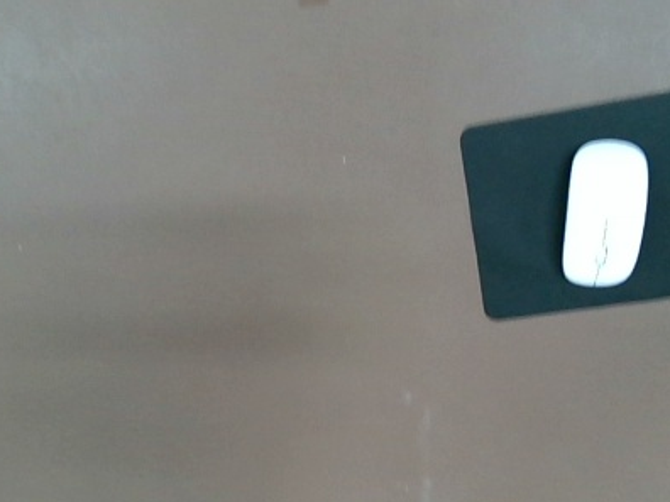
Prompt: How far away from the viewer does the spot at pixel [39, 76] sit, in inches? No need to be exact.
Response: 22 inches.

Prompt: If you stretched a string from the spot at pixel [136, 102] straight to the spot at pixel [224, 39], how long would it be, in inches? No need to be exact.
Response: 4 inches.

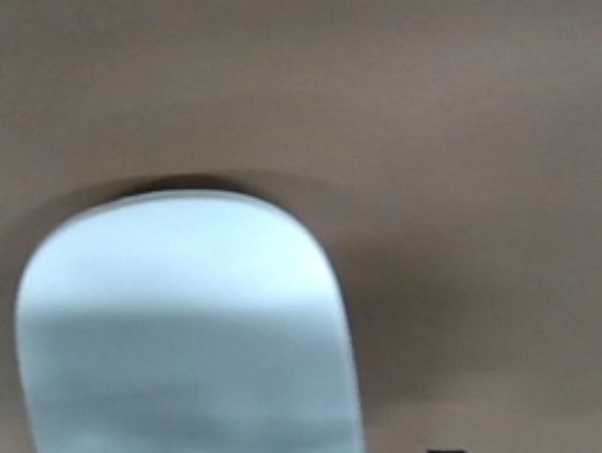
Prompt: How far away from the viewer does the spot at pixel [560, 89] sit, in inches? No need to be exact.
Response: 6 inches.

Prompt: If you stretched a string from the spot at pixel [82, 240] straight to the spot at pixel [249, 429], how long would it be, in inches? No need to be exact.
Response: 2 inches.

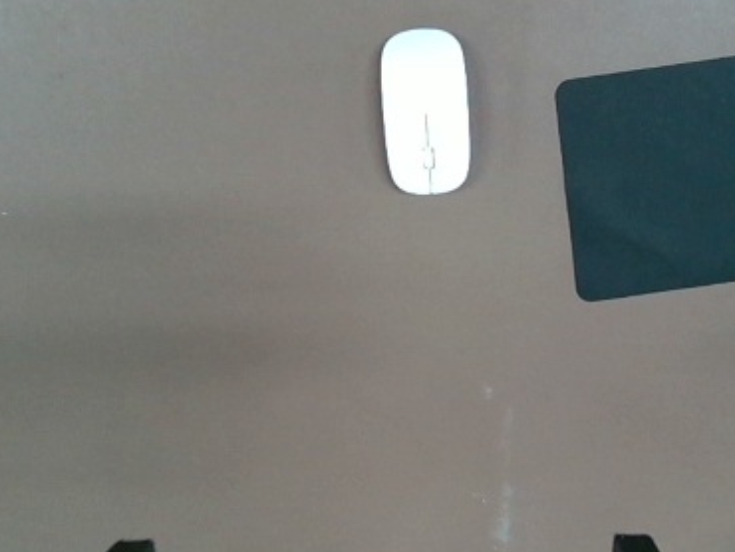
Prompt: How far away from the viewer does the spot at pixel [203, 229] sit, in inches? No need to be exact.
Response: 22 inches.

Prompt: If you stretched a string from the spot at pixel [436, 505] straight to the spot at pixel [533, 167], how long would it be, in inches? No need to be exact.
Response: 11 inches.

